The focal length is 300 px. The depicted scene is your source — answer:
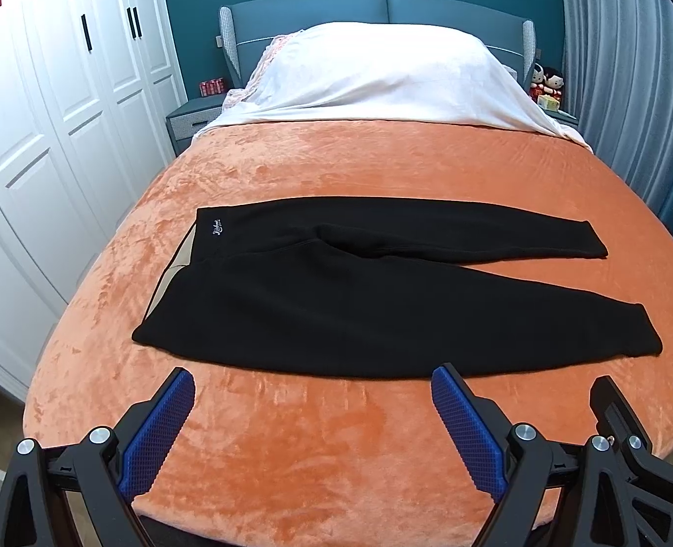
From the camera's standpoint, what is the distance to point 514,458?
0.209 feet

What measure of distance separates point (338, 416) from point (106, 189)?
148.2cm

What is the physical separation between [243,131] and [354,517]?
3.762 ft

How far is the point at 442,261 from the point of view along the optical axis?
1.546 ft

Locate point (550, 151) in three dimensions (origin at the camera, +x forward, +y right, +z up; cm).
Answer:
(89.1, 82.3, 46.8)

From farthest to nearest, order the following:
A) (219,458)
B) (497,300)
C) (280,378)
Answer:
(497,300) → (280,378) → (219,458)

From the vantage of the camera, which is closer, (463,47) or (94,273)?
(94,273)

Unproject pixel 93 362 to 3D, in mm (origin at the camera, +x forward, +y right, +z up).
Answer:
(351, -375, -135)

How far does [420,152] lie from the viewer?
2.607 ft

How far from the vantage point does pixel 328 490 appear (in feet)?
0.83

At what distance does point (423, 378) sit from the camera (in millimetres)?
342

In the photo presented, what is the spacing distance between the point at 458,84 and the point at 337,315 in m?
1.05

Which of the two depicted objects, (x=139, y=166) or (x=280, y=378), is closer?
(x=280, y=378)

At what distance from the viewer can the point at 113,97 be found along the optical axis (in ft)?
3.45

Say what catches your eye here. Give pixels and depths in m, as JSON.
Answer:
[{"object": "bed", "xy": [314, 473], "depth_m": 0.268}, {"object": "pants", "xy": [363, 300], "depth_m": 0.420}]

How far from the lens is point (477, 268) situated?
0.47 m

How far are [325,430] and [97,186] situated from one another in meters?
1.45

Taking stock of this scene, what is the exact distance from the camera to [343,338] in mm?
379
